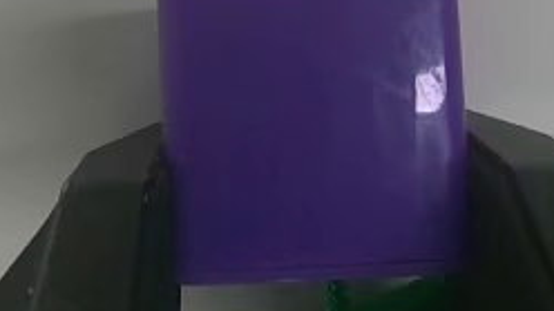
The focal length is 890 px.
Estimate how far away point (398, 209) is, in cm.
8.1
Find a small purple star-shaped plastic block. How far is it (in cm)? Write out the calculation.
Location: (311, 83)
Endpoints: (164, 134), (462, 117)
Apparent span = sqrt((462 - 164)^2 + (134 - 117)^2) = 298 px
Actual span ≈ 2.8 cm
Depth = focal length * actual span / apparent span = 890 * 2.8 / 298 = 8.4 cm
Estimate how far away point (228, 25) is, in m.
0.085
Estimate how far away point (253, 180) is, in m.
0.083
